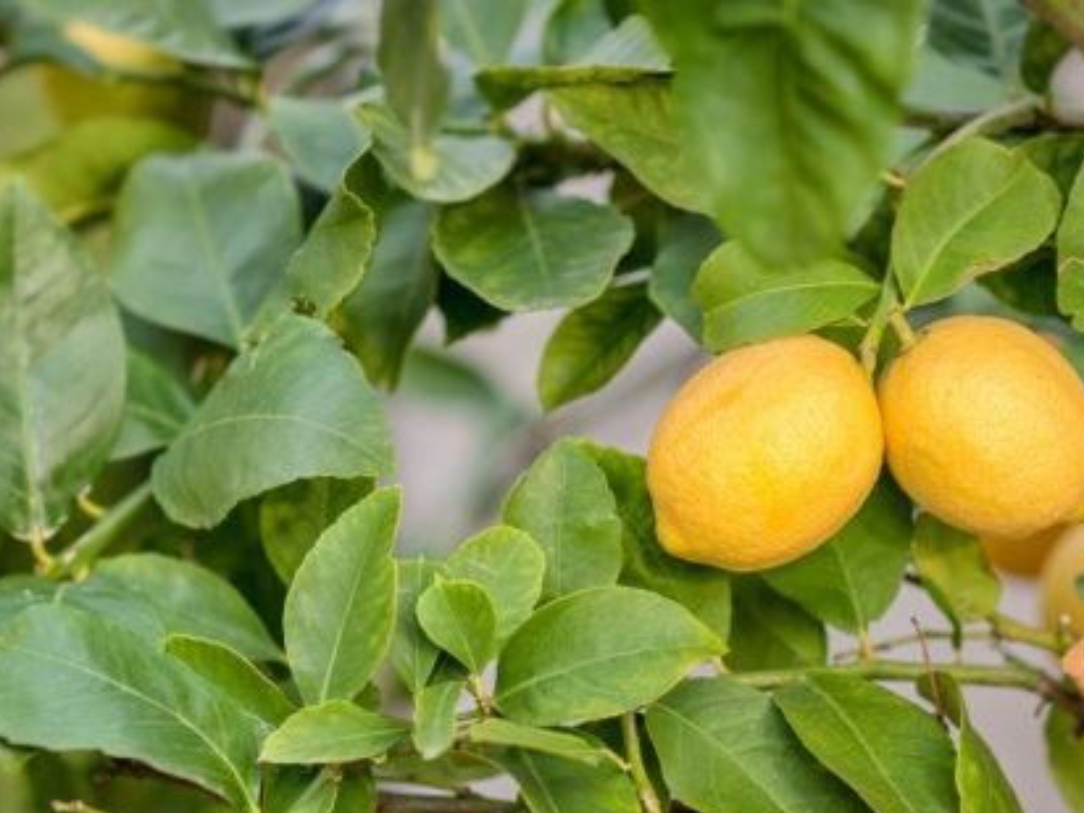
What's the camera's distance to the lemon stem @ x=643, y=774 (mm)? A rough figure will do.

The camera is 816 mm from the lemon stem @ x=643, y=774.

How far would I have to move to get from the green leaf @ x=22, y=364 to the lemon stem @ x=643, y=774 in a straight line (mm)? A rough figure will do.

Estimated: 225 mm.

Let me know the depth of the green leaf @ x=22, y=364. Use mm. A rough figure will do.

Close to 884 mm.

